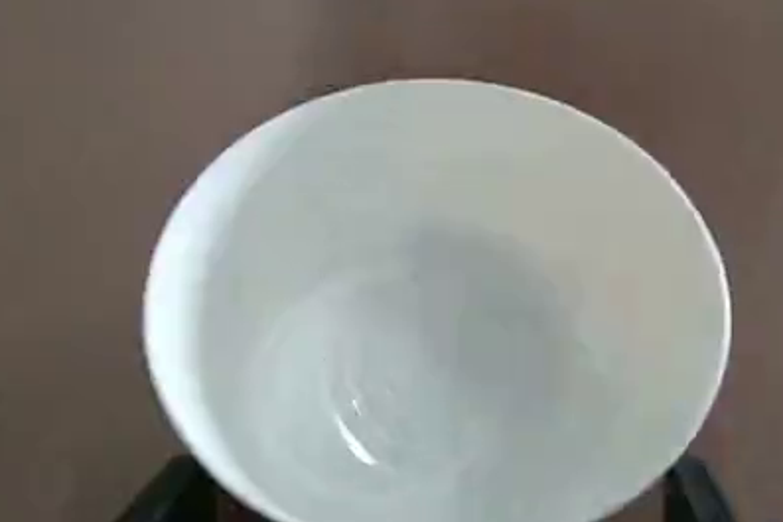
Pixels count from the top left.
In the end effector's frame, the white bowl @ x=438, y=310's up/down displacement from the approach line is 26 millimetres up.
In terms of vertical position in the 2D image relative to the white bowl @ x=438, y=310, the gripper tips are further down.
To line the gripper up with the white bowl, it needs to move 3 millimetres to the left.
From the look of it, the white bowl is 182 millimetres from the camera.
